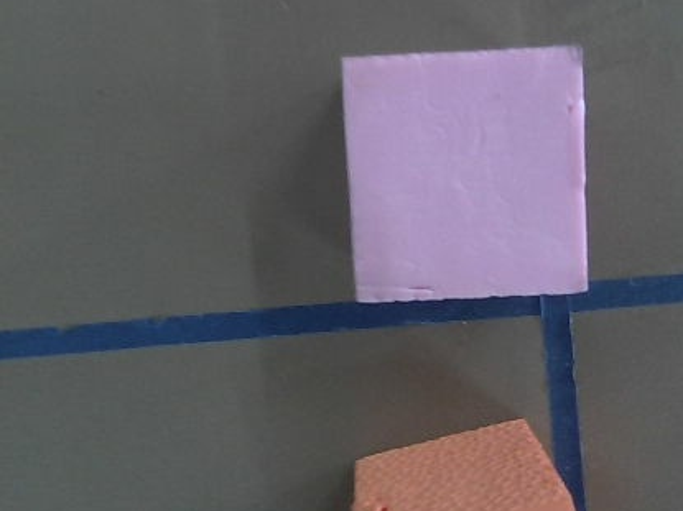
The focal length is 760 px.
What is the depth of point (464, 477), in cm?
23.0
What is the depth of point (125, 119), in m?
0.257
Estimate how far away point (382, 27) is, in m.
0.254
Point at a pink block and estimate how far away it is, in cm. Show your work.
Pixel: (464, 173)
Opposite edges: (461, 51), (473, 297)
Size in pixels = sqrt((473 - 461)**2 + (297 - 51)**2) = 246 px
Physical size ~ 6.4 cm
Depth = focal length * physical size / size in pixels = 760 * 6.4 / 246 = 19.8 cm
